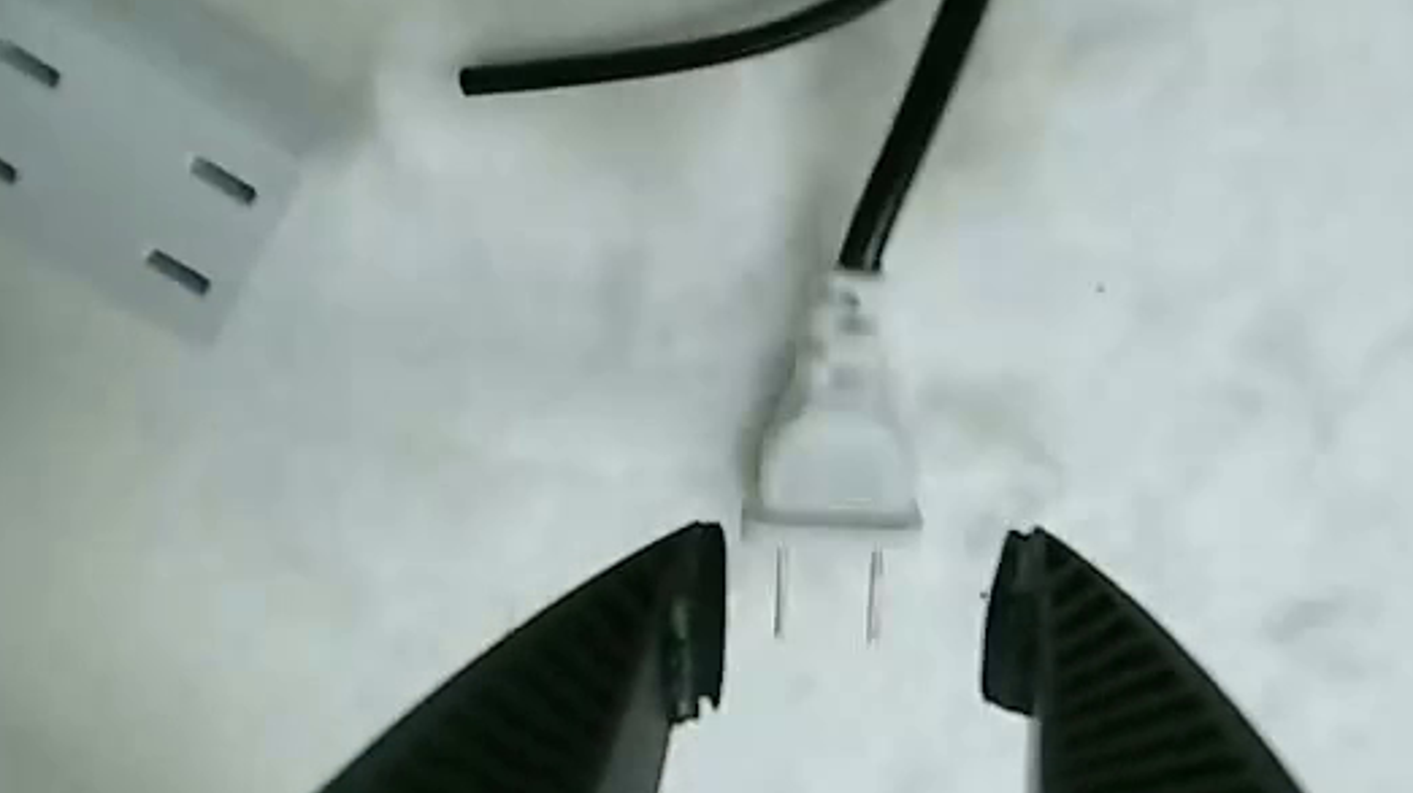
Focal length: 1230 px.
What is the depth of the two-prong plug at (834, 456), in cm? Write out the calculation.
True size ~ 1.9 cm
Edges: (759, 456), (910, 456)
Size in the image = 910 - 759 = 151 px
Distance = focal length * true size / size in the image = 1230 * 1.9 / 151 = 15.5 cm
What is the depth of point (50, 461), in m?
0.160
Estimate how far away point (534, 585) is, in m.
0.170
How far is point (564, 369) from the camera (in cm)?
15.8
